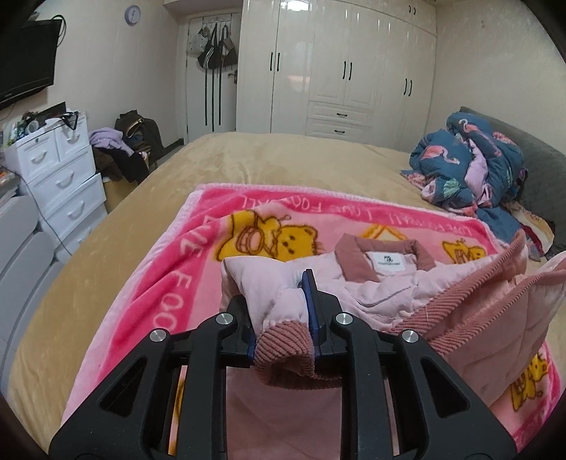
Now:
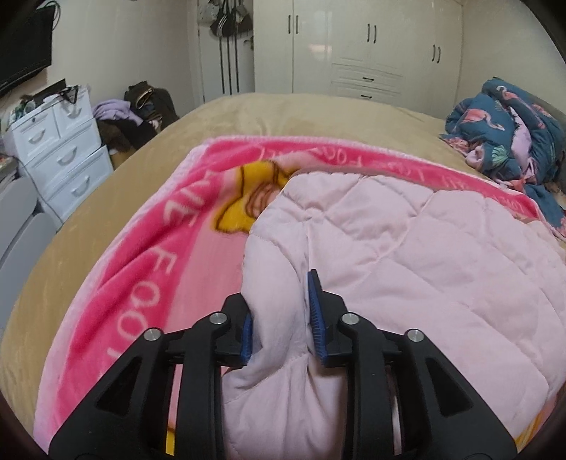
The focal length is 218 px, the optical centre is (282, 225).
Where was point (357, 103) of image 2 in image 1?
[328, 144]
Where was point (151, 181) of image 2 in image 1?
[159, 219]
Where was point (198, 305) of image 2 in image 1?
[210, 307]
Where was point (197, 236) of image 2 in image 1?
[204, 264]
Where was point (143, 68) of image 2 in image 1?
[134, 96]
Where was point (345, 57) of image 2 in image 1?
[321, 94]
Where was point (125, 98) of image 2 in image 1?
[116, 126]
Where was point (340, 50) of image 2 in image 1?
[316, 87]
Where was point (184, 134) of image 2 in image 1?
[179, 176]
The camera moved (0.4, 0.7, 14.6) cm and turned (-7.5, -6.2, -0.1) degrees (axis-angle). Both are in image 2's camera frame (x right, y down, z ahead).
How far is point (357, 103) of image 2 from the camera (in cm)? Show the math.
Same point in image 1: (328, 144)
Lens distortion: too large to triangulate
Depth by eye ~ 107.9 cm
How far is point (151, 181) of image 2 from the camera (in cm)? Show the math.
Same point in image 1: (159, 219)
Lens distortion: too large to triangulate
Depth by eye ~ 38.8 cm
